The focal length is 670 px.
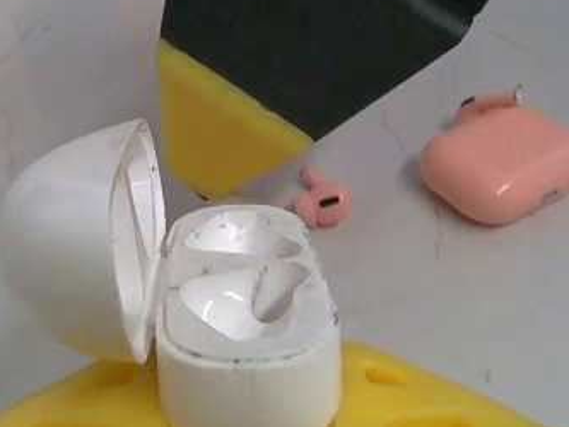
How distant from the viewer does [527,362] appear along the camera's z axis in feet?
0.69

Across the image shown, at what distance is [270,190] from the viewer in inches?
10.63

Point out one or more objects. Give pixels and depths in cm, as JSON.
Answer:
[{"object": "open white charging case", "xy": [243, 395], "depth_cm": 6.7}, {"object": "closed pink charging case", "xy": [504, 164], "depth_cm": 24.9}, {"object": "pink earbud", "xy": [323, 198], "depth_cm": 24.8}]

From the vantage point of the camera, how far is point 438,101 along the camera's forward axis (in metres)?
0.32

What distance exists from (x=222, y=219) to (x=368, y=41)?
1.77 inches

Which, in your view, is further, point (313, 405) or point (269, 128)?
point (269, 128)

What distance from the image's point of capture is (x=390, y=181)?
0.27 meters

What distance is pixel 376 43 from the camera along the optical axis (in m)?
0.12

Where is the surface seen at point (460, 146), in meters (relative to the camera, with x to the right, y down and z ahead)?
(0.066, -0.026, 0.257)

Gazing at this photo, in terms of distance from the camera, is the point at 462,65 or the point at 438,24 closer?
the point at 438,24

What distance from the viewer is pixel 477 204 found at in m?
0.24

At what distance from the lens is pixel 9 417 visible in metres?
0.07

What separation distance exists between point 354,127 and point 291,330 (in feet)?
0.78

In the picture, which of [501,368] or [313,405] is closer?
[313,405]

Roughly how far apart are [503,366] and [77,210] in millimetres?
173

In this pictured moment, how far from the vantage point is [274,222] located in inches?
3.72

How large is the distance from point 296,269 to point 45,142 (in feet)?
0.80

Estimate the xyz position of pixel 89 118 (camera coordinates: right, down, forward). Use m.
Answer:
(-0.092, -0.045, 0.309)
